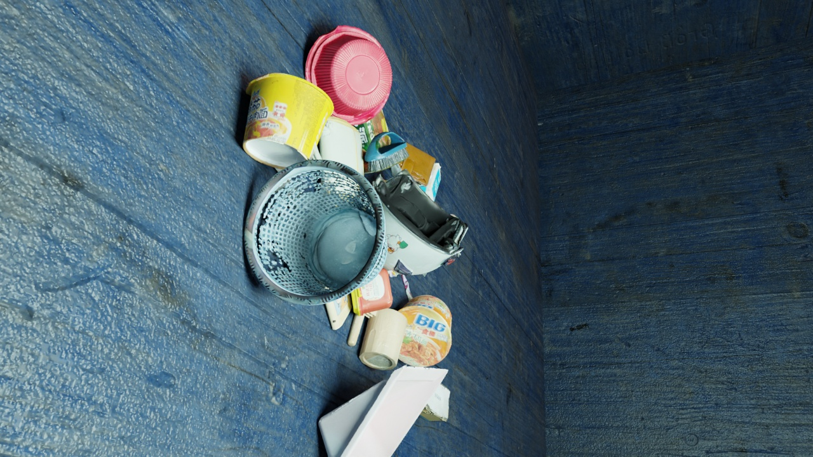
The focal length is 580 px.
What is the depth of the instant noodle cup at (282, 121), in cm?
93.9
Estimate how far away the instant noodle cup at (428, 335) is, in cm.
135.7
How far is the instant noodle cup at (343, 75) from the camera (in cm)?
114.9
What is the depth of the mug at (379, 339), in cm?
121.0
